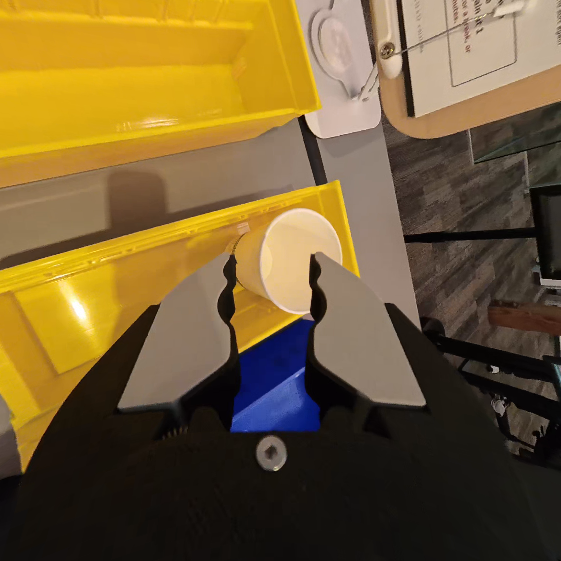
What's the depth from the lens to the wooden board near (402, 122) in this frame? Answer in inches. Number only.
9.6
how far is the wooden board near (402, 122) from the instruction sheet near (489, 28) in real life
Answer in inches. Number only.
3.1
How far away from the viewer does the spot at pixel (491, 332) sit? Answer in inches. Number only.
103.1
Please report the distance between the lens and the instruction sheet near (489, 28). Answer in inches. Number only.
7.6
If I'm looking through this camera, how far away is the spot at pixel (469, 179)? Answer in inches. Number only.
85.7
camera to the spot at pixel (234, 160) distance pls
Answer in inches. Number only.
11.7
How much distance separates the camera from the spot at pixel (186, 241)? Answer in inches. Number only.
10.7
